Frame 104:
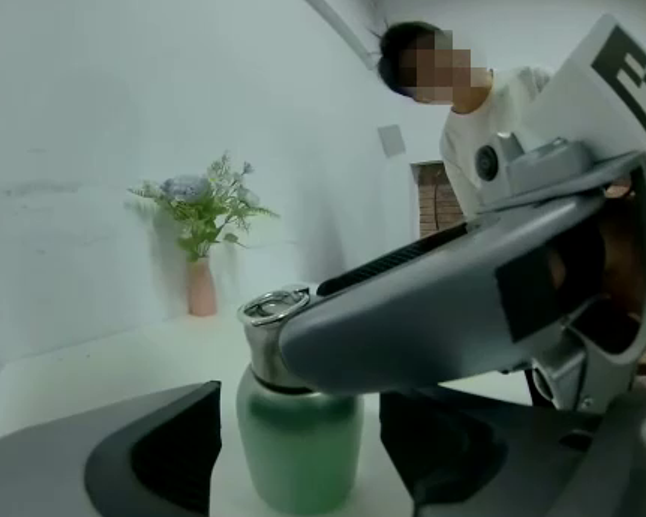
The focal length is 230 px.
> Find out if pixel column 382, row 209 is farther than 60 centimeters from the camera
Yes.
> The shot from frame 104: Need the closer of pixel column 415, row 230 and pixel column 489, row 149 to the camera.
pixel column 489, row 149
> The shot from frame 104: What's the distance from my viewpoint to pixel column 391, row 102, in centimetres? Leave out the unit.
144
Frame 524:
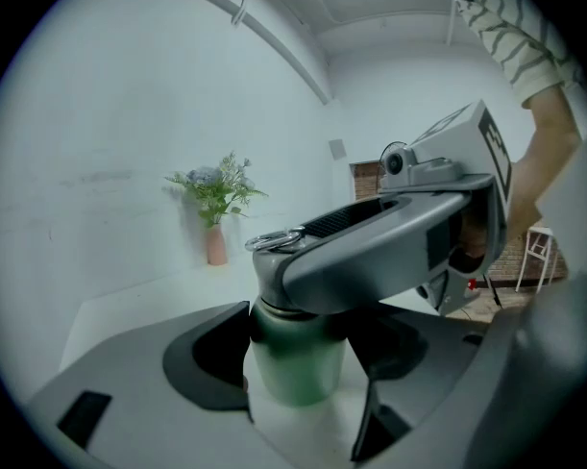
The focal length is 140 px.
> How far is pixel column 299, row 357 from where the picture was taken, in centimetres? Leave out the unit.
8
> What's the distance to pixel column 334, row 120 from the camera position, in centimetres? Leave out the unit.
133
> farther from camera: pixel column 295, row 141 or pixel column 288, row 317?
pixel column 295, row 141
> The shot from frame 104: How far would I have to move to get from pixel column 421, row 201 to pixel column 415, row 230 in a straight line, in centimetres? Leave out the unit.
23
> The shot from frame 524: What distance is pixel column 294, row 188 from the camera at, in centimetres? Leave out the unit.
85
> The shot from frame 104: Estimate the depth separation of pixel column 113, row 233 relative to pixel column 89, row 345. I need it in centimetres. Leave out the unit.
6
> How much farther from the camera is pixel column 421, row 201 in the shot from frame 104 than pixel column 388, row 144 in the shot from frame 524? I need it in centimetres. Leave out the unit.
47
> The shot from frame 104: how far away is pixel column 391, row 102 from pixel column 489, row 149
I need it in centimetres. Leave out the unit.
174
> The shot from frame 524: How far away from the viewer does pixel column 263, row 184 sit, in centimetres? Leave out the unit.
64
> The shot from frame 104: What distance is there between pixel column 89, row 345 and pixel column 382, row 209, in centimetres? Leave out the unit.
157
